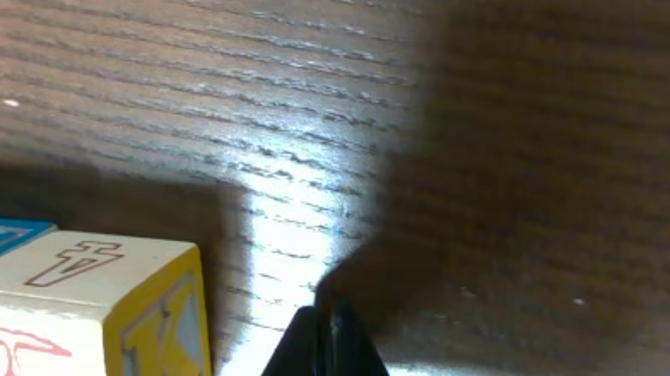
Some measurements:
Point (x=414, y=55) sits 0.082 metres from the camera.
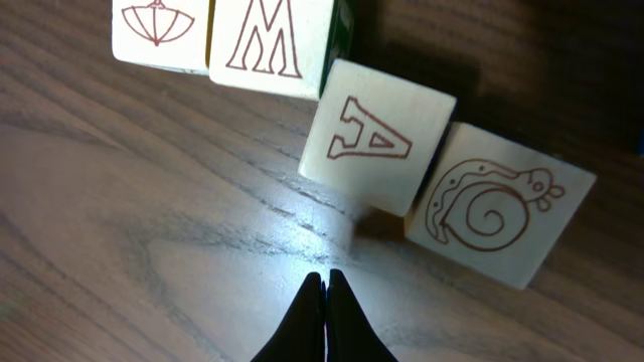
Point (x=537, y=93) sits 0.092 metres from the camera.
